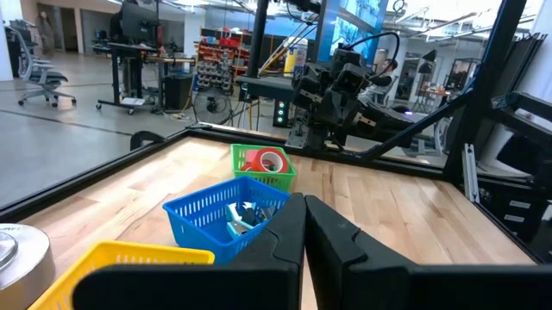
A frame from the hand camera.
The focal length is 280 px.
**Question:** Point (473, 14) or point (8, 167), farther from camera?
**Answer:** point (473, 14)

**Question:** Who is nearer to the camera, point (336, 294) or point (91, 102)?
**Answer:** point (336, 294)

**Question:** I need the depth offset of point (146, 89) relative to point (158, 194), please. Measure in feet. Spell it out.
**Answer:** ten feet

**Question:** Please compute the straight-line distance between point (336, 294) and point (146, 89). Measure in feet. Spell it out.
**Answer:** thirteen feet

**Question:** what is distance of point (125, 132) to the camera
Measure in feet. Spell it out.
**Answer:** nine feet

